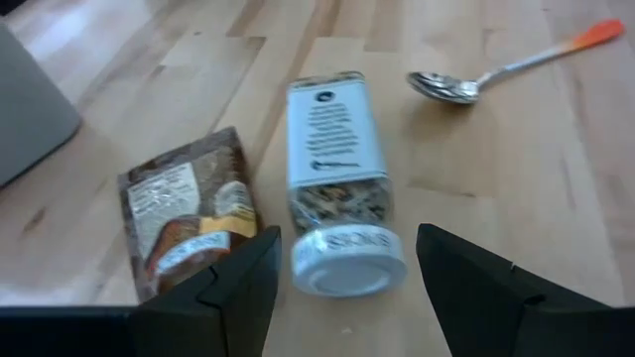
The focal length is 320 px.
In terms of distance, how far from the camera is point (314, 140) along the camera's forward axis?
0.470 ft

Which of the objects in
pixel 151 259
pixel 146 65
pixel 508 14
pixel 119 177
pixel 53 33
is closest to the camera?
pixel 151 259

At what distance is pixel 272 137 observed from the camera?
8.19 inches

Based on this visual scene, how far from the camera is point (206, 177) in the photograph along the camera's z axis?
0.186m

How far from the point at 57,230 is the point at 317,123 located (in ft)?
0.545

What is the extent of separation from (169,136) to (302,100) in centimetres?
11.3

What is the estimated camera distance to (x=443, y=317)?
0.088 metres

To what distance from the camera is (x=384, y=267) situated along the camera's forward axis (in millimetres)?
116

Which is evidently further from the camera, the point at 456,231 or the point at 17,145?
the point at 17,145

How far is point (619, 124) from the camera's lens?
0.179m

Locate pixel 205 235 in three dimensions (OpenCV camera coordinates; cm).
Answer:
(-4.6, 2.2, 13.0)

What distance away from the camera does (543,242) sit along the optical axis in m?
0.146

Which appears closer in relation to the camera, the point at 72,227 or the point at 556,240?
the point at 556,240

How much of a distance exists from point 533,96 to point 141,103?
0.911ft

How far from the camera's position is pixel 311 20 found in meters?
0.290

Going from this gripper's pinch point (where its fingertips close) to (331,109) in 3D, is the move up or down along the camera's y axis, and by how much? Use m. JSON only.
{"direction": "up", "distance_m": 0.054}

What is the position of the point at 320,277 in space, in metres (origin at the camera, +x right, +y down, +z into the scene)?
(0.000, 0.035, 0.118)

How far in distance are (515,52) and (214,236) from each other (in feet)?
0.778

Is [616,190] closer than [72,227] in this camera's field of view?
Yes

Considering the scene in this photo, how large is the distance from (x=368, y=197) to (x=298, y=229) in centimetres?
3.1

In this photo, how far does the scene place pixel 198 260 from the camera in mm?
122

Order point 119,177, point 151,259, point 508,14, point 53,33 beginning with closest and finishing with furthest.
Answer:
1. point 151,259
2. point 119,177
3. point 508,14
4. point 53,33

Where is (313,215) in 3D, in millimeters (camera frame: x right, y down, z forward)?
(-3, 13, 123)

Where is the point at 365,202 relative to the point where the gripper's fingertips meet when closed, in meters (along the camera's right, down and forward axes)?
(0.007, -0.011, 0.013)

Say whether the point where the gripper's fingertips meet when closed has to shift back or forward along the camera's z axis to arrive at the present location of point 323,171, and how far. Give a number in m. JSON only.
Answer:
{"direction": "forward", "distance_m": 0.022}

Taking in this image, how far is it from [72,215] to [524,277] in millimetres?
228

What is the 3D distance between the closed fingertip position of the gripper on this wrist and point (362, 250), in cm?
0.6
